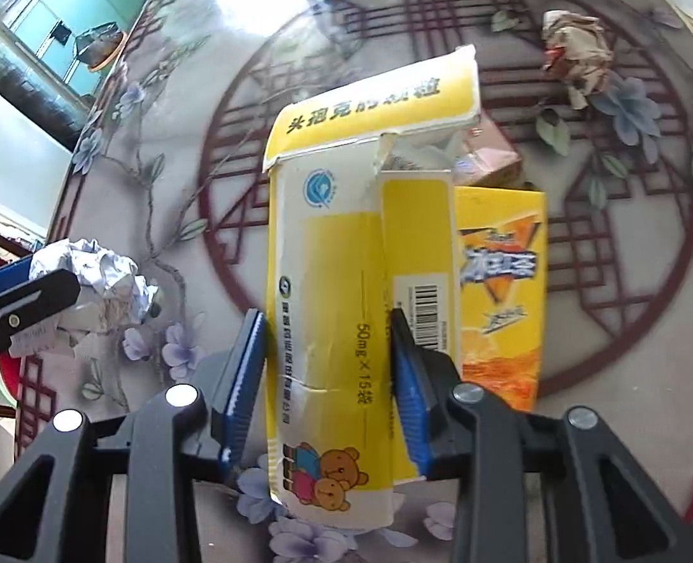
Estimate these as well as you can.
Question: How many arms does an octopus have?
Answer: Eight arms

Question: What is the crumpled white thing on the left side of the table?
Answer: It looks like a scrunched-up piece of white paper or tissue.

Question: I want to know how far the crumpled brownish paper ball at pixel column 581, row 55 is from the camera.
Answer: About 19.6 centimeters.

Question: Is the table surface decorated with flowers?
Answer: Yes, the table surface has a flower pattern.

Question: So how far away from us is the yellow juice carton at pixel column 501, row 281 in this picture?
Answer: About 19.6 centimeters.

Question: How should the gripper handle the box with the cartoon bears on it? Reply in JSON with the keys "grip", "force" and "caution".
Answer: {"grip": "close the jaws on its two long sides", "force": "light", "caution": "the thin cardboard is already torn and could crush or rip further"}

